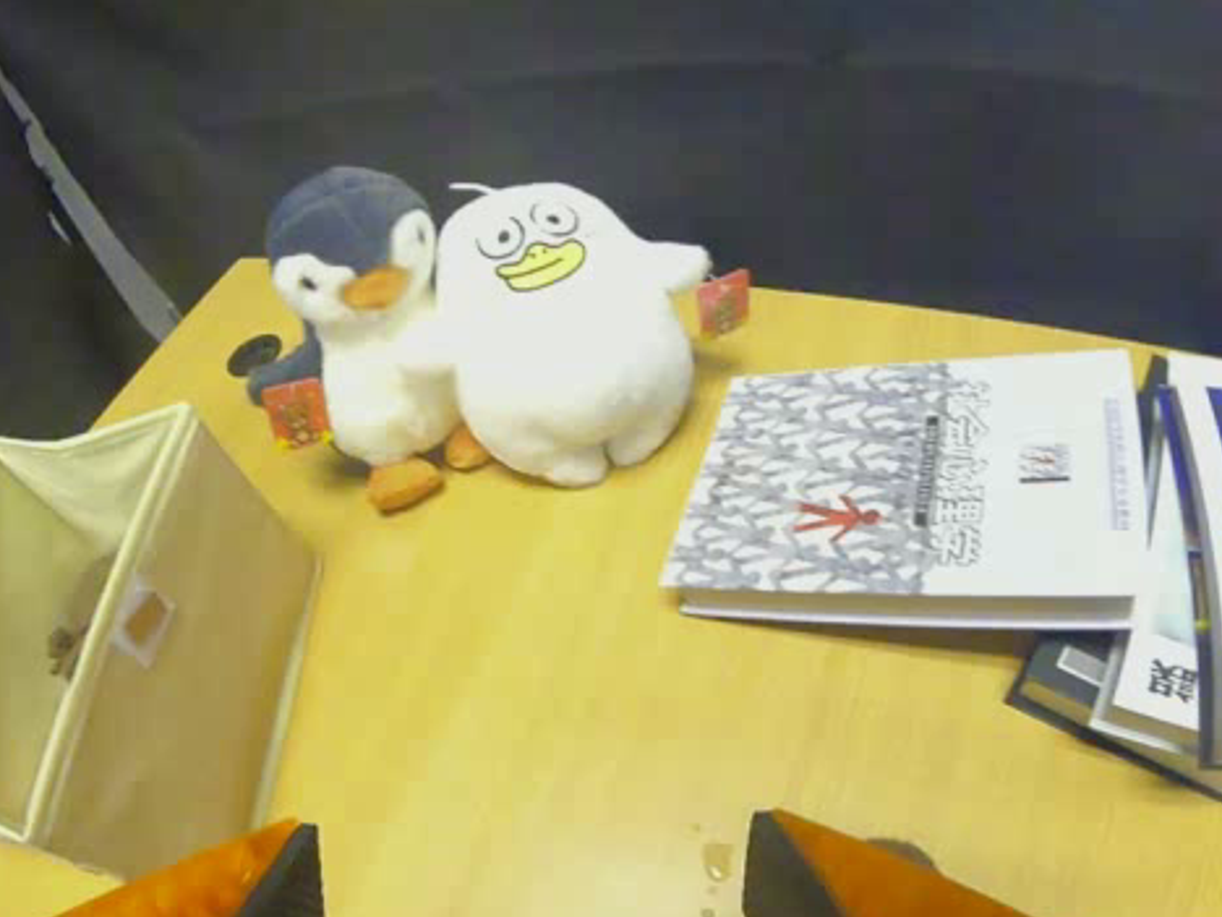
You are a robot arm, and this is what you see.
1. Which vertical direction in the frame gets the patterned book over to the penguin? Return JSON.
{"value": "up"}
2. Relative position in the image: is the white duck right or left of the penguin? Return JSON.
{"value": "right"}
3. vertically in the picture, does the patterned book go down or up to reach the white duck? Return JSON.
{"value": "up"}
4. Is the white duck more than 10 centimeters in width? Return JSON.
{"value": true}
5. If the robot picked up the penguin, which horizontal direction would it need to carry it to reach the patterned book? Return JSON.
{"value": "right"}
